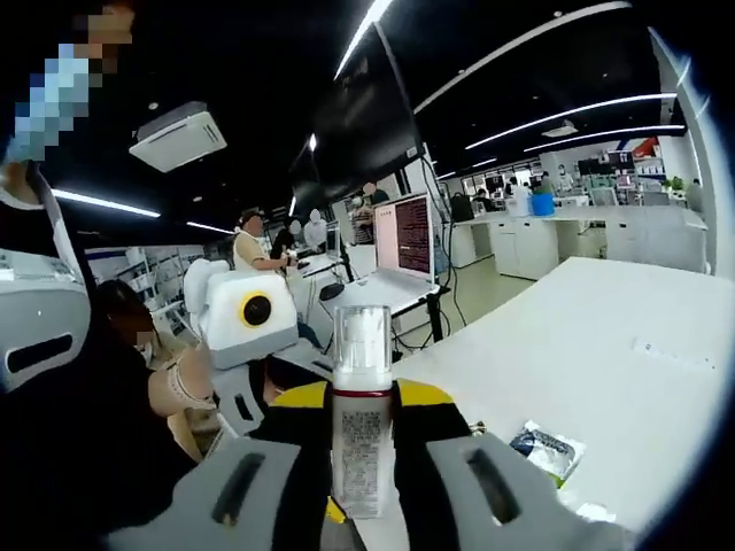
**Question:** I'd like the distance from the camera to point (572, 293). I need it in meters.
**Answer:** 0.539 m

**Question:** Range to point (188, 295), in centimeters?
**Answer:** 14.0 cm

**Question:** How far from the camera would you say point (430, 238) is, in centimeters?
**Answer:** 55.2 cm

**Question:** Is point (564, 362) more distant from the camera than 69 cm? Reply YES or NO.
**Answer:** NO

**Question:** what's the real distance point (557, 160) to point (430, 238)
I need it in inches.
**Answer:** 219.7 in

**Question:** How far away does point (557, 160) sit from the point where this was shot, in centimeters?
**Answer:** 358.1 cm

